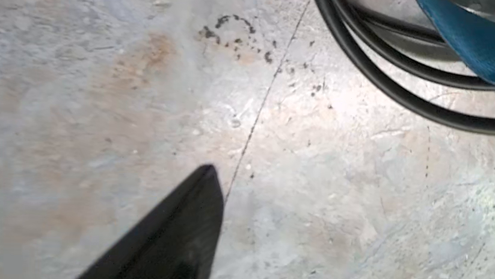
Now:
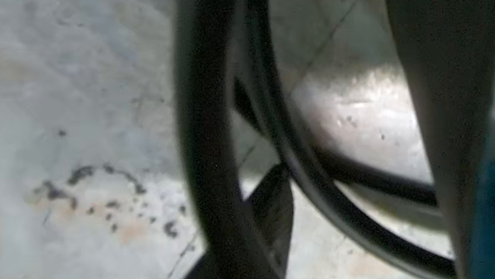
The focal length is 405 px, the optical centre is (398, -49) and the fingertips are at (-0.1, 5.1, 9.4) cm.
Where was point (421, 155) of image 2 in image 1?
[403, 2]
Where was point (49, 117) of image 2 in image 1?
out of view
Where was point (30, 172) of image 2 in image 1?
[197, 20]
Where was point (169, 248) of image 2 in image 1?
[267, 70]
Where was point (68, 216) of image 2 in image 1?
[215, 48]
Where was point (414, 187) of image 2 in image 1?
[402, 24]
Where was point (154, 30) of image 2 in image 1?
out of view
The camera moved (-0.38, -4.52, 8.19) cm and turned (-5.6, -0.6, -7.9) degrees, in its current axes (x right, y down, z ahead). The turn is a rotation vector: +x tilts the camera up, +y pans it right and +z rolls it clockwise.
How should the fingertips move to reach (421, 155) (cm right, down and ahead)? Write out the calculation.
In image 1: (403, 2)
Lens distortion: small
Corrected for the turn = (403, 2) rotated by (5.6, 0.6, 7.9) degrees = (403, -37)
Disparity in y = -37 - 155 = -192 px
Pixels from centre = -37 - (-49) = 12 px
Depth = (focal length * move down - pixels from centre * move ahead) / disparity = (405 * (-4.52) - 12 * 8.19) / (-192) = (-1830.6 - 98.28) / (-192) = -1928.88 / (-192) = 10.0 cm
Right of the camera ~ 0.6 cm
Down from the camera ~ 4.7 cm
Offset = (right, down, depth) - fingertips = (0.6, 4.7, 10.0) - (-0.1, 5.1, 9.4) = (0.7, -0.4, 0.6) cm
Would the fingertips close on that exact spot? maybe
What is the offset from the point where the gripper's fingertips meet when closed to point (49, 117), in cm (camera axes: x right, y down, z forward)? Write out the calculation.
In image 1: out of view, so can't triangulate
Depth by eye ~ 8.3 cm
Right of the camera ~ -7.1 cm
Down from the camera ~ 3.2 cm
Offset = (right, down, depth) - fingertips = (-7.1, 3.2, 8.3) - (-0.1, 5.1, 9.4) = (-7.0, -1.9, -1.1) cm
Would the fingertips close on that exact spot? no
